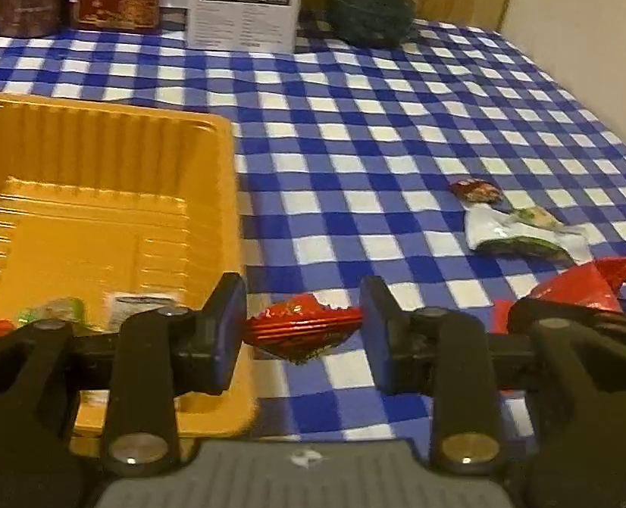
Q1. What's the z-distance of point (448, 330) from the camera, in cm?
A1. ~9.9 cm.

Q2. Report the depth value at point (161, 141). Give it in cm.
A2. ~42.3 cm.

Q3. Compared with point (552, 253), is point (257, 1) closer to the camera?
A3. No.

Q4. Check whether the distance from the camera to the blue checked tablecloth at (395, 123) exceeds 30 cm.
A4. Yes.

Q5. please estimate depth for point (64, 32)
Give it in cm.
A5. ~61.6 cm.

Q6. Say the depth of point (107, 94). Give it in cm.
A6. ~53.9 cm.

